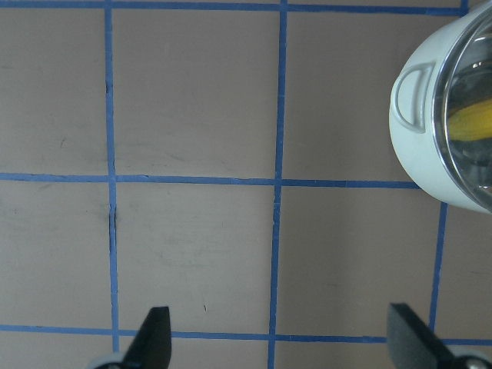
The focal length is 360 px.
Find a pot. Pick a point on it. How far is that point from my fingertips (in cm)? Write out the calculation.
Where the fingertips would meet: pixel (275, 313), depth ≈ 16.0 cm
Pot: pixel (415, 145), depth ≈ 41.1 cm
Ahead = object depth - fingertip depth = 41.1 - 16.0 = 25.1 cm
Right of the fingertips ≈ 18.0 cm
Down from the fingertips ≈ -10.3 cm
Total distance = √(ahead² + right² + down²) = √(25.1² + 18.0² + (-10.3)²) = 32.6 cm
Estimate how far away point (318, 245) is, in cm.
52.2
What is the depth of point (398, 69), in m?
0.49
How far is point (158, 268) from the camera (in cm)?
53.1
